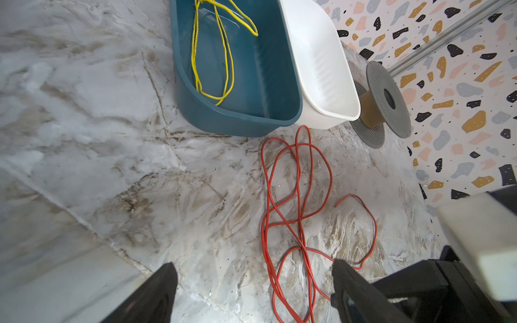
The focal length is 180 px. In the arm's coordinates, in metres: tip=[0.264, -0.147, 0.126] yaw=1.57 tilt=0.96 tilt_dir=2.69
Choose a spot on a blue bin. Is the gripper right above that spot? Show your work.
Blue bin: pixel (261, 106)
Going straight down, the gripper lands at: (192, 261)
Error right in the picture ≈ 0.082 m
Error up in the picture ≈ 0.207 m
Picture right, in the arm's axes = (cos(yaw), sin(yaw)) = (cos(1.57), sin(1.57)) = (0.001, 1.000)
Picture up, in the arm's axes = (-sin(yaw), cos(yaw)) = (-1.000, 0.001)
Move = error right × picture right + error up × picture up = 0.082 × (0.001, 1.000) + 0.207 × (-1.000, 0.001) = (-0.207, 0.082) m
New position = tip + move = (0.264, -0.147) + (-0.207, 0.082) = (0.057, -0.065) m
Length of the move = √((-0.207)² + 0.082²) = 0.223 m
Lined up (within 0.02 m)? 0.223 ≥ 0.02, so no
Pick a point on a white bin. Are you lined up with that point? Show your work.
White bin: pixel (331, 99)
Going straight down, the gripper lands at: (192, 261)
Error right in the picture ≈ 0.252 m
Error up in the picture ≈ 0.285 m
Picture right, in the arm's axes = (cos(yaw), sin(yaw)) = (cos(1.57), sin(1.57)) = (0.001, 1.000)
Picture up, in the arm's axes = (-sin(yaw), cos(yaw)) = (-1.000, 0.001)
Move = error right × picture right + error up × picture up = 0.252 × (0.001, 1.000) + 0.285 × (-1.000, 0.001) = (-0.285, 0.252) m
New position = tip + move = (0.264, -0.147) + (-0.285, 0.252) = (-0.021, 0.105) m
Length of the move = √((-0.285)² + 0.252²) = 0.380 m
Lined up (within 0.02 m)? 0.380 ≥ 0.02, so no
